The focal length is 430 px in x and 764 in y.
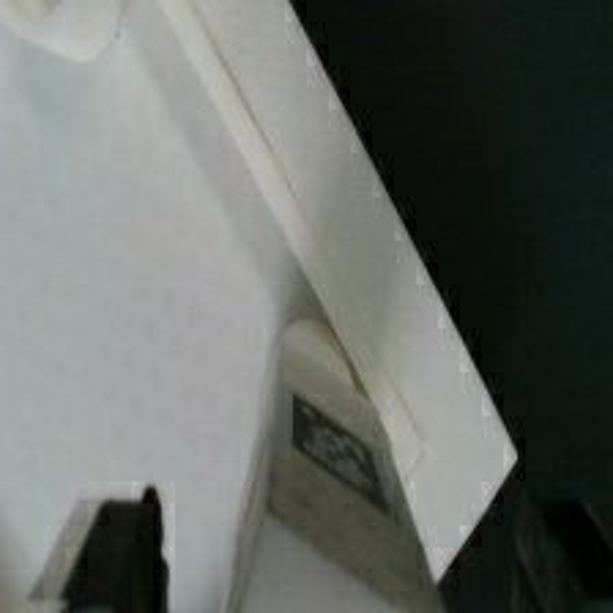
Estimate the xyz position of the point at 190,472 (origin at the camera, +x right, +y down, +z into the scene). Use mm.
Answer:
(-45, 36, 162)

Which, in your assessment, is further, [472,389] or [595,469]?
[595,469]

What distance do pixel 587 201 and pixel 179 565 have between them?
0.547 ft

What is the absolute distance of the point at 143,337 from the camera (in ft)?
0.52

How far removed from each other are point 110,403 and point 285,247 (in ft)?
0.24

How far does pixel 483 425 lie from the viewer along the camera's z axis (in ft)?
0.43

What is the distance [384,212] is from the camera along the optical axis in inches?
4.95

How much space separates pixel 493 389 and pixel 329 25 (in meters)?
0.09

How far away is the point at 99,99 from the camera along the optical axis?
0.15 meters

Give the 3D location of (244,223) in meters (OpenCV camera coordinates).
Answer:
(-0.024, -0.016, 0.153)

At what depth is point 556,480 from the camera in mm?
161

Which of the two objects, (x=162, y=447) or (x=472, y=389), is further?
(x=162, y=447)

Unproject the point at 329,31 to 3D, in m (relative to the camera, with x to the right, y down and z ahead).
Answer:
(0.006, -0.052, 0.149)

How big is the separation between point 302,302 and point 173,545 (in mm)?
72

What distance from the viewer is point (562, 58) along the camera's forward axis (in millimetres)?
150

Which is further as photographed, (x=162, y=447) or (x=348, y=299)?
(x=162, y=447)

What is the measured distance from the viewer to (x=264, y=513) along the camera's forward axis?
0.06m

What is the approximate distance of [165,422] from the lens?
160 millimetres

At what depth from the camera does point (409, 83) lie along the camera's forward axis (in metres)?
0.15

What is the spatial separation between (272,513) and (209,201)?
0.10 meters

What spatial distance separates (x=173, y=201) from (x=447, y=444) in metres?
0.10
